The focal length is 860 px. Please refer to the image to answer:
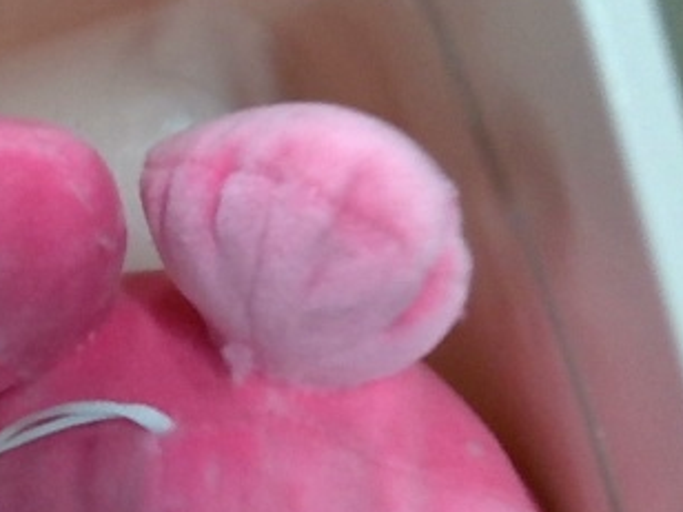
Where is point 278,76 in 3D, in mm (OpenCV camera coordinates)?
(-20, -55, 265)

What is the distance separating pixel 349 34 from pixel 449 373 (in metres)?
0.094

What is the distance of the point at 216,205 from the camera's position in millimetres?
152

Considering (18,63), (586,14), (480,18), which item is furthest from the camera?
(18,63)

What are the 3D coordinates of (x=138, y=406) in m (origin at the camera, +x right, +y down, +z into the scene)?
(-0.040, 0.030, 0.166)

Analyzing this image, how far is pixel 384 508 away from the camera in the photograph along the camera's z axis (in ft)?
0.541

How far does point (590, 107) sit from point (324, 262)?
0.051 m

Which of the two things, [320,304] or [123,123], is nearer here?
[320,304]

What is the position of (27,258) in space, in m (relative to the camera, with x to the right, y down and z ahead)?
(-0.057, 0.000, 0.150)

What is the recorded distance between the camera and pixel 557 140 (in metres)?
0.162

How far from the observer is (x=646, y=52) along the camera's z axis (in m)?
0.147

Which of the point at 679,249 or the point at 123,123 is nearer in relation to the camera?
the point at 679,249

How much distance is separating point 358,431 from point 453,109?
7.3 centimetres

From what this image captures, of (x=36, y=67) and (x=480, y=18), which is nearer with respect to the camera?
(x=480, y=18)

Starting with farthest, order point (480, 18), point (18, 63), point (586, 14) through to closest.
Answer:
point (18, 63) → point (480, 18) → point (586, 14)

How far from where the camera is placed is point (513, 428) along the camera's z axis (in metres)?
0.216

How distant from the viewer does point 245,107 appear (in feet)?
0.874

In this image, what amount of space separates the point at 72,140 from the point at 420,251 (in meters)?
0.067

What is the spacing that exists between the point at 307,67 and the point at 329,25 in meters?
0.025

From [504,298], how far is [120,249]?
86mm

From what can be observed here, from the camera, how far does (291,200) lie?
0.492 ft

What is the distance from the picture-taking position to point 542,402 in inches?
7.83

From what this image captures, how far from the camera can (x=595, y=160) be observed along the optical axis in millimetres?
155
